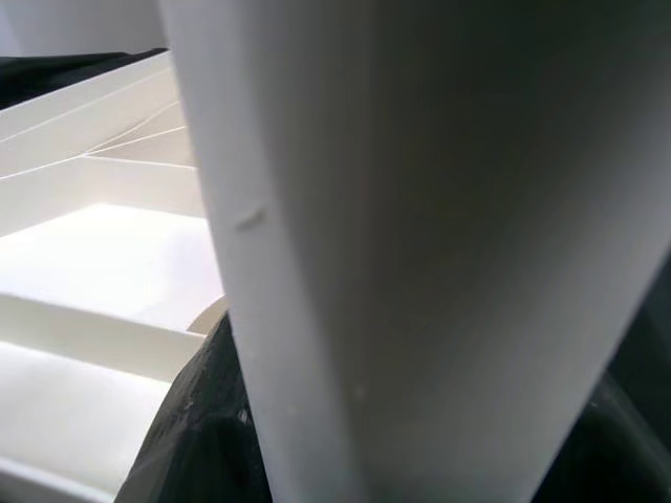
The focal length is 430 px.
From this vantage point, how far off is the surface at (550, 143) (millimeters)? 46 mm
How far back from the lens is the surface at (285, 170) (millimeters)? 51 mm
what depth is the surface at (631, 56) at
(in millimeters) 45 mm
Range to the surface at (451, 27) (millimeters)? 40 mm
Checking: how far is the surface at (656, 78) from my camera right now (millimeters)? 47 mm
